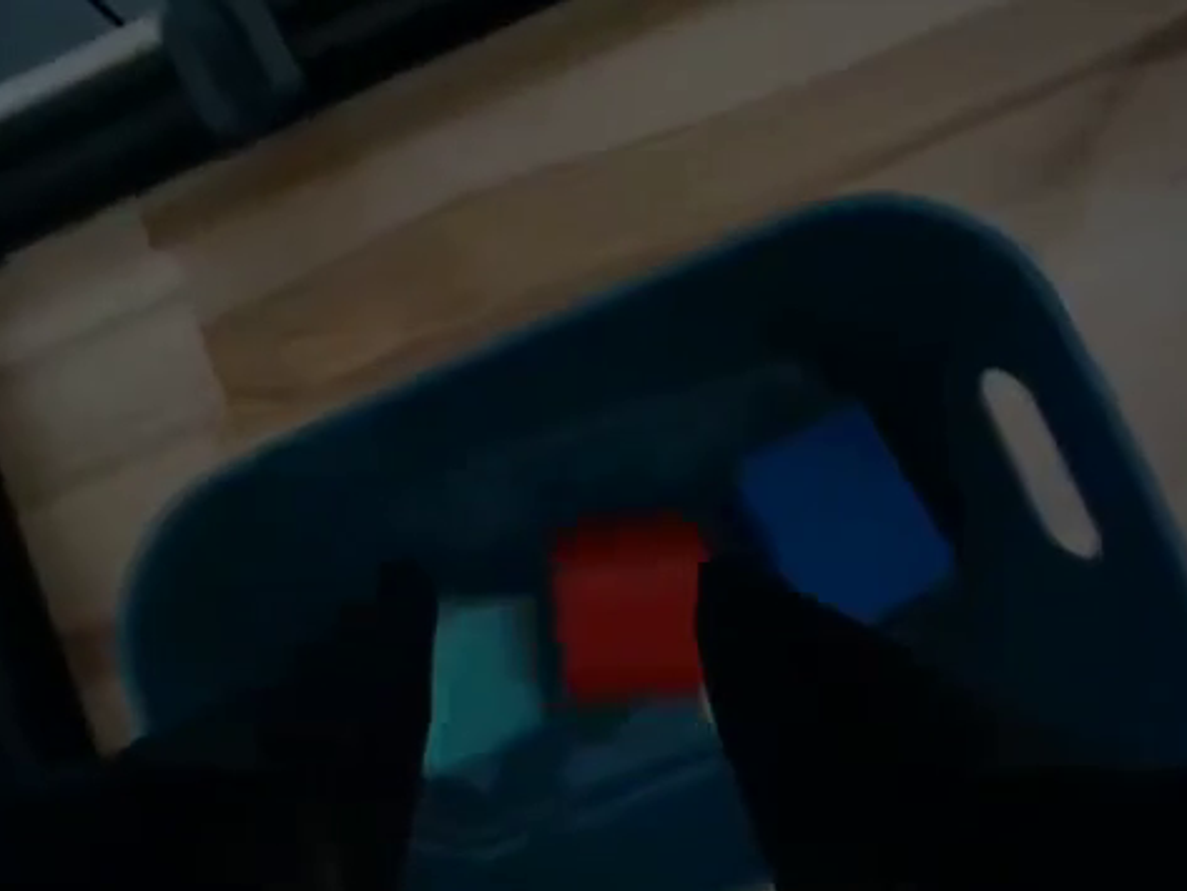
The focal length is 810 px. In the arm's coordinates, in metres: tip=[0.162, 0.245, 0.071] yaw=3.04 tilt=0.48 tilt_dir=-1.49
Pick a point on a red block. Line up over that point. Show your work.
Red block: at (628, 563)
Going straight down, the gripper lands at: (580, 591)
Offset right in the image: about 0.008 m
Offset up in the image: about 0.006 m
Image right, in the arm's axes = (cos(yaw), sin(yaw)) = (cos(3.04), sin(3.04)) = (-0.995, 0.101)
Image up, in the arm's axes = (-sin(yaw), cos(yaw)) = (-0.101, -0.995)
Move = offset right * image right + offset up * image up = 0.008 * (-0.995, 0.101) + 0.006 * (-0.101, -0.995) = (-0.009, -0.005) m
New position = tip + move = (0.162, 0.245) + (-0.009, -0.005) = (0.153, 0.240) m
Length of the move = sqrt((-0.009)^2 + (-0.005)^2) = 0.010 m
Already lined up (within 0.02 m)? 0.010 < 0.02, so yes
